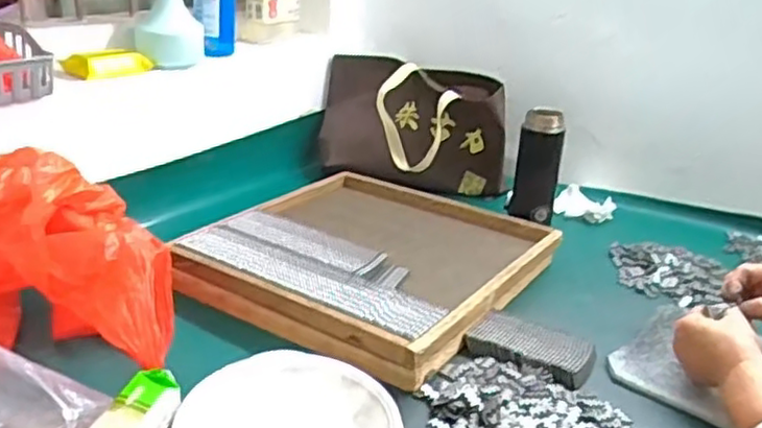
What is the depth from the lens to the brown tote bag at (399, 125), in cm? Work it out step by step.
Edge pixels: (323, 107), (505, 141)
Real span parallel to the image plane: about 32.7 cm
Span in the image = sqrt((505 - 323)^2 + (141 - 107)^2) = 185 px
Focal length: about 720 px
Depth = focal length * real span / span in the image = 720 * 32.7 / 185 = 127.3 cm
